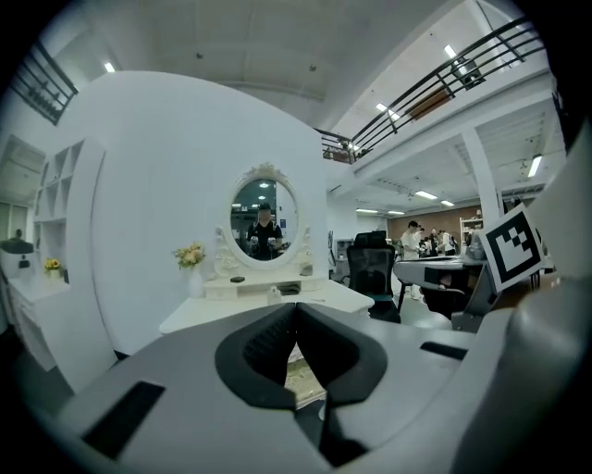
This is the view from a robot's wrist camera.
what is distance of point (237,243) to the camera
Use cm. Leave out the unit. 86.3
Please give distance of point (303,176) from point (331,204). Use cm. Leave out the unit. 350.2
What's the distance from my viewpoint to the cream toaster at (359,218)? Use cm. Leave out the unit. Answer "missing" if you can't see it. missing
